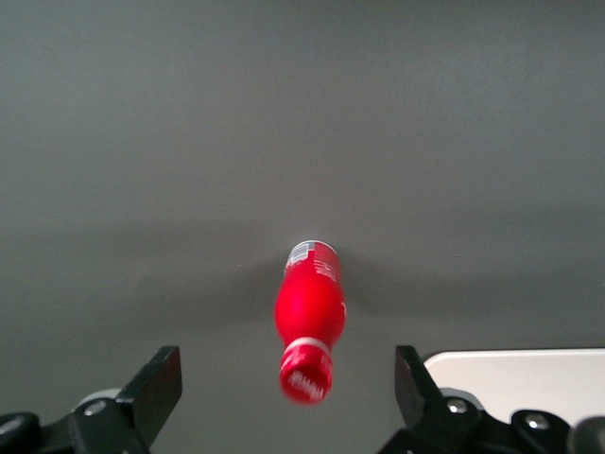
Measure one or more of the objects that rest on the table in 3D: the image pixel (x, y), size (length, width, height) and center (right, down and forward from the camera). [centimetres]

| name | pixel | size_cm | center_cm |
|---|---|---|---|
| red bottle | [310, 314] | [4.4, 4.0, 17.5] | [0.6, 4.6, 26.5] |

